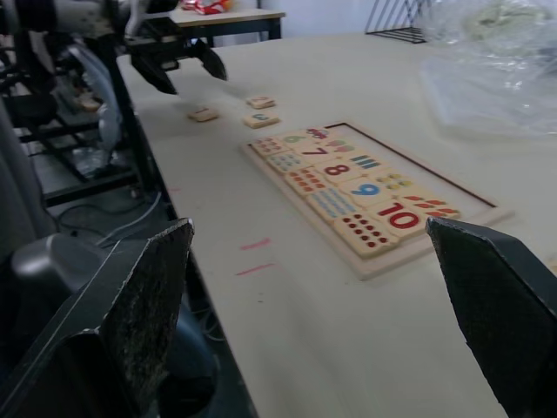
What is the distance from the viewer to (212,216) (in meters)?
0.249

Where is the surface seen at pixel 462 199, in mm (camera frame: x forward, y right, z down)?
(249, 134, -7)

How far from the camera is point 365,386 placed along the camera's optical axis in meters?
0.143

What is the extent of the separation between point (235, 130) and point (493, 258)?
1.113 feet

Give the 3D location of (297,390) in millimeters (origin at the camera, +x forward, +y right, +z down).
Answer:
(143, 7, 76)

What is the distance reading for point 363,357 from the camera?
0.153 metres

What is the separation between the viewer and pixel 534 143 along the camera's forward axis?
12.43 inches

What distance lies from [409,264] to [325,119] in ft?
0.774

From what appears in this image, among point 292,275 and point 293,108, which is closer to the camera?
point 292,275

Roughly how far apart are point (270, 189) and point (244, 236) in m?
0.058

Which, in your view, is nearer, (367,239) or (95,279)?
(95,279)

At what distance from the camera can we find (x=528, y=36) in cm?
55.0

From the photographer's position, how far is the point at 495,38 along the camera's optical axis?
1.891 feet

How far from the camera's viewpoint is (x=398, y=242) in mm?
208

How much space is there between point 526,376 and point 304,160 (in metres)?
0.250

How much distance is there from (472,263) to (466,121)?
300mm

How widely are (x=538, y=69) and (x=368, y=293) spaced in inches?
18.81

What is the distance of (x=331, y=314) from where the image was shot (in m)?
0.174

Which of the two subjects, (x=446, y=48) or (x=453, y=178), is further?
(x=446, y=48)

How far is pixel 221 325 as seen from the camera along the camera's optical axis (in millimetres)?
173

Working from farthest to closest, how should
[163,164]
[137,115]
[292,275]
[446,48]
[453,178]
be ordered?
[446,48] → [137,115] → [163,164] → [453,178] → [292,275]

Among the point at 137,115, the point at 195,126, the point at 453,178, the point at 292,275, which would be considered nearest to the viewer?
the point at 292,275

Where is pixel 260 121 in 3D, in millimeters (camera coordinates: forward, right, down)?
(387, -21, -100)
